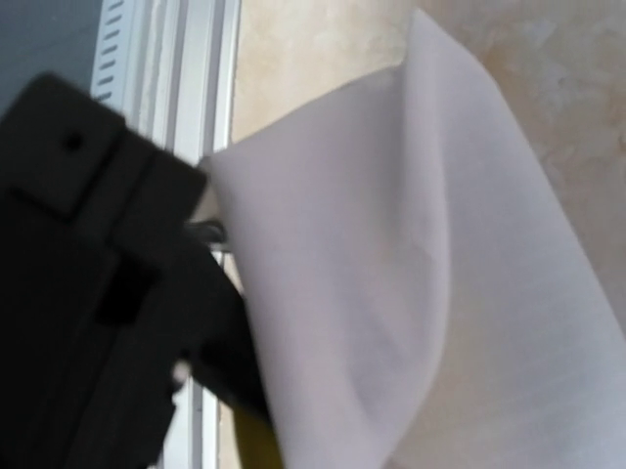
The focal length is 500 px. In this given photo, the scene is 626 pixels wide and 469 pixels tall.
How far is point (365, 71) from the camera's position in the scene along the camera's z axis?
207 mm

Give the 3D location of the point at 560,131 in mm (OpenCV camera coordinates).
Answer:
(89, -37, 163)

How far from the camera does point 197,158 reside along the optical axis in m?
0.257

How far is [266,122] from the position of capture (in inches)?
9.25

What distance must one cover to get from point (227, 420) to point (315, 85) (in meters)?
0.167

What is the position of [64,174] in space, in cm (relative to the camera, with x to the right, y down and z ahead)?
(-2.9, -0.7, 5.6)

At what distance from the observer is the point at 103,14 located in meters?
0.315

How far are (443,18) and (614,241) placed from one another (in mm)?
109

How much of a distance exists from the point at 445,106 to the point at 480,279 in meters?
0.062

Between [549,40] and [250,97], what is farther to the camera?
[250,97]

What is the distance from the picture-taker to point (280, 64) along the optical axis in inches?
9.14

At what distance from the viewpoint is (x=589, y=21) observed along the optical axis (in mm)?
158

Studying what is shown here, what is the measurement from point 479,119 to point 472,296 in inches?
2.44

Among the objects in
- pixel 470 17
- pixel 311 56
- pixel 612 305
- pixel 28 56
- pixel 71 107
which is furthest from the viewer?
pixel 28 56

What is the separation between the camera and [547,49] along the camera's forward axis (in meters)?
0.166

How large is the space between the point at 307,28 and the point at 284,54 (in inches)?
0.65

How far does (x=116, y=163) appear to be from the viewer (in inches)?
2.48

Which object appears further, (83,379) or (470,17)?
(470,17)

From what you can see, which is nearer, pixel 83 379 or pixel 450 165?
pixel 83 379

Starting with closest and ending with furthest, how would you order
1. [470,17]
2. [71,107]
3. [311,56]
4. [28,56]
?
[71,107]
[470,17]
[311,56]
[28,56]

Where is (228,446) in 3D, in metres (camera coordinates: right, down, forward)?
(-0.040, 0.106, 0.238)

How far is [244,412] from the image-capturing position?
0.106 metres
